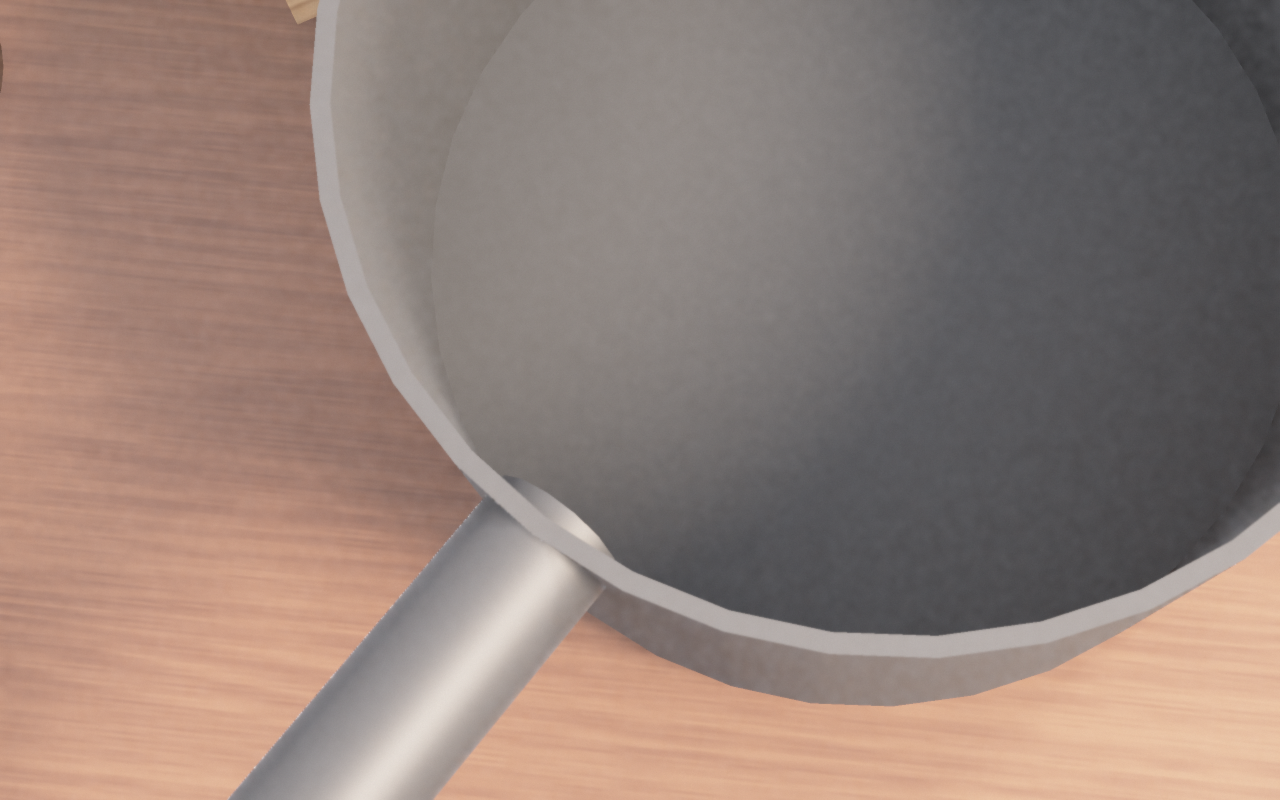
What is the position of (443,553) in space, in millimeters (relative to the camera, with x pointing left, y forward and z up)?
(28, 318, -22)

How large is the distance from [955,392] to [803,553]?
0.132 feet

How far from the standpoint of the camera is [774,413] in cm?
41.0

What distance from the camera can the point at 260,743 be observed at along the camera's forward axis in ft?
1.33

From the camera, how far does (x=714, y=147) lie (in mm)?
422

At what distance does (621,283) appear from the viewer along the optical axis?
16.43 inches

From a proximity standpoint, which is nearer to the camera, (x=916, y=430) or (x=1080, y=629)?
(x=1080, y=629)

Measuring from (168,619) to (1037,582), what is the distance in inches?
6.14

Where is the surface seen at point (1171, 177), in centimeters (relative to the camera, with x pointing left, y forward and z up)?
(-9.8, 41.7, 4.1)

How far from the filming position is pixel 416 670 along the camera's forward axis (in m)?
0.31

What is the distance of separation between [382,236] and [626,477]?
7.2 cm

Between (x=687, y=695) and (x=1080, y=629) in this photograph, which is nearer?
(x=1080, y=629)

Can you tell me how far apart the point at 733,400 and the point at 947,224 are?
5.1 centimetres

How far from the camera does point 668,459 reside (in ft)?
1.34

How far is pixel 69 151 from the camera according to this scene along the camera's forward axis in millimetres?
432

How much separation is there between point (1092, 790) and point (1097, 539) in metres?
0.04

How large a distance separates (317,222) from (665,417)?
0.250ft

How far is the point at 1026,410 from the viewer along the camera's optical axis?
1.340ft

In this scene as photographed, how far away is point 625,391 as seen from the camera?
1.354 ft

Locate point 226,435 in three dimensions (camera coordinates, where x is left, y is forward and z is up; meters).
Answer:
(0.076, 0.418, -0.007)
